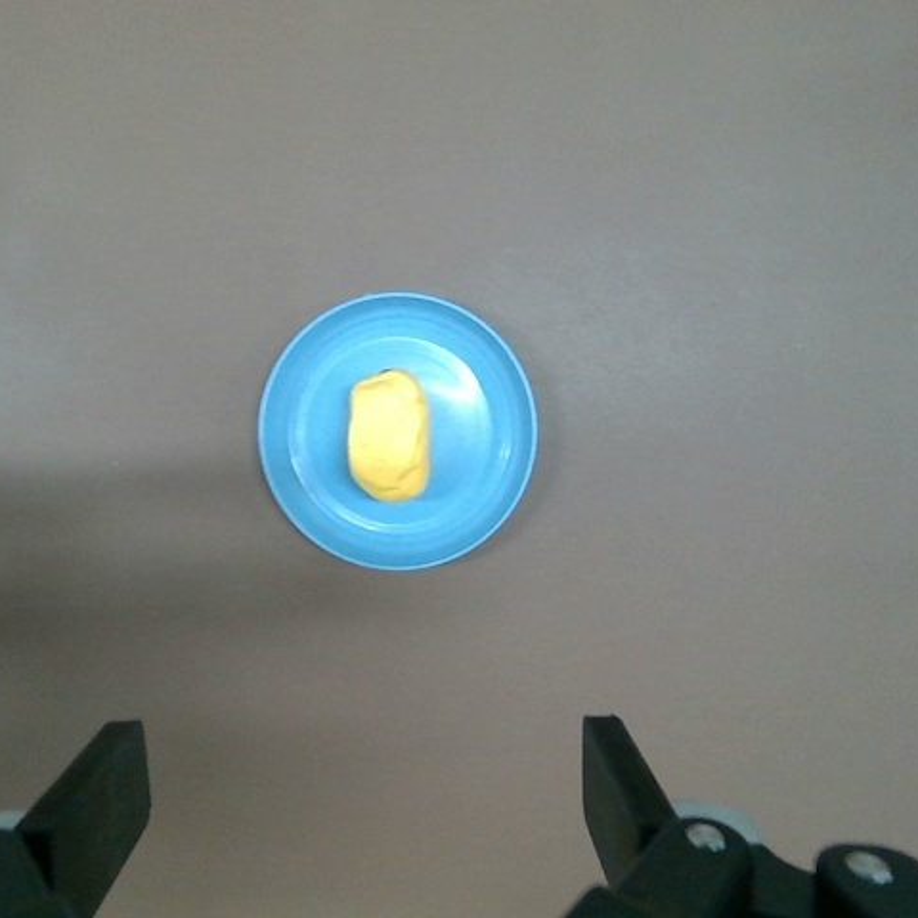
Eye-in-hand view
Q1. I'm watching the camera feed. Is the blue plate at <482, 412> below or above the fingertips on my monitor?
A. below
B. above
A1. B

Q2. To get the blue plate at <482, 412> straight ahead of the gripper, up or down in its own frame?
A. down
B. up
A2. B

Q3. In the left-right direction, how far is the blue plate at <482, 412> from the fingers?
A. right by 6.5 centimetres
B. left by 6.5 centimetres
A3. A

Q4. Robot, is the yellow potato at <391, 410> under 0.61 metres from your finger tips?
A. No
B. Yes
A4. B

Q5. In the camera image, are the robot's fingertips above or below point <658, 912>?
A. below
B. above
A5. B

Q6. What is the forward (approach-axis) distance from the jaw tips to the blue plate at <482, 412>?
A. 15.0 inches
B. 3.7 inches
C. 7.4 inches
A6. A

